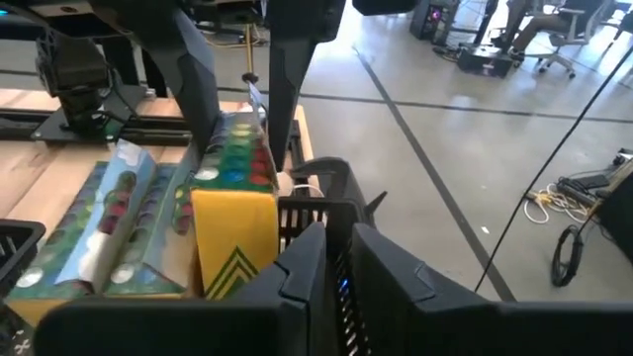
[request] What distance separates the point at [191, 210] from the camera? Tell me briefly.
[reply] 0.13 m, roughly.
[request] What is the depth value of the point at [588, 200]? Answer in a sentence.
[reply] Its depth is about 2.12 m.
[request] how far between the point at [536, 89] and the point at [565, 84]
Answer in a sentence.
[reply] The distance is about 0.58 m.
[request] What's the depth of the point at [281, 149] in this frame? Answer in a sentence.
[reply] It's roughly 0.14 m from the lens.
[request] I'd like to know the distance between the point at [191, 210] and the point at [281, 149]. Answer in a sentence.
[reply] It's about 0.05 m.
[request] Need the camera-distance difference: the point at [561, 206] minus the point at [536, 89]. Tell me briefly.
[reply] -1.69 m.
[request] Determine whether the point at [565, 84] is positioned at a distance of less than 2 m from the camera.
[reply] No.
